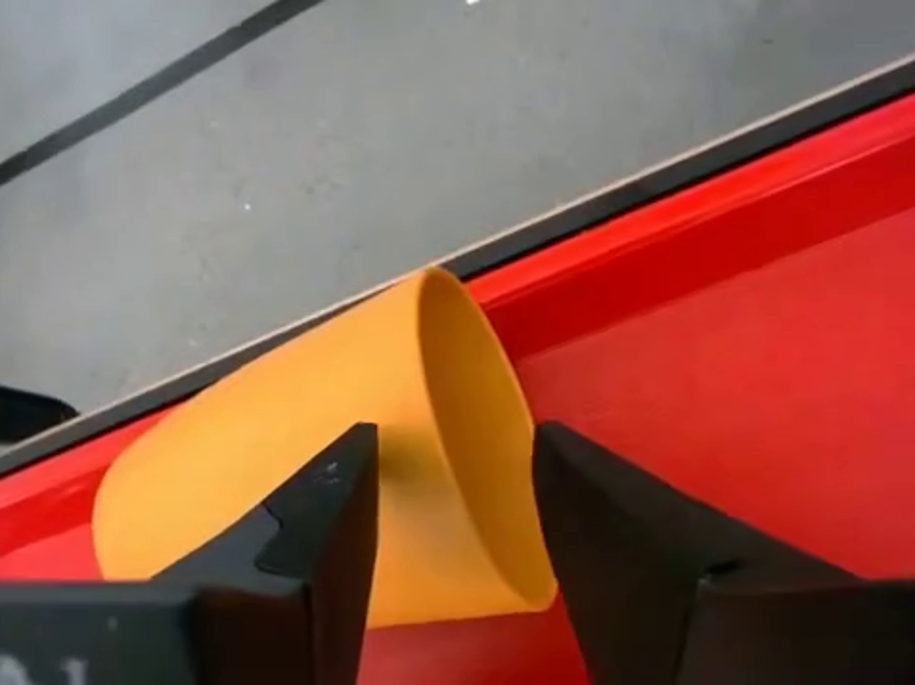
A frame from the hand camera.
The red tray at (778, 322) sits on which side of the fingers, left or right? right
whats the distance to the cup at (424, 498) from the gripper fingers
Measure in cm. approximately 1.0 cm
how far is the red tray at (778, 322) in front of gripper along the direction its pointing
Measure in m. approximately 0.054 m
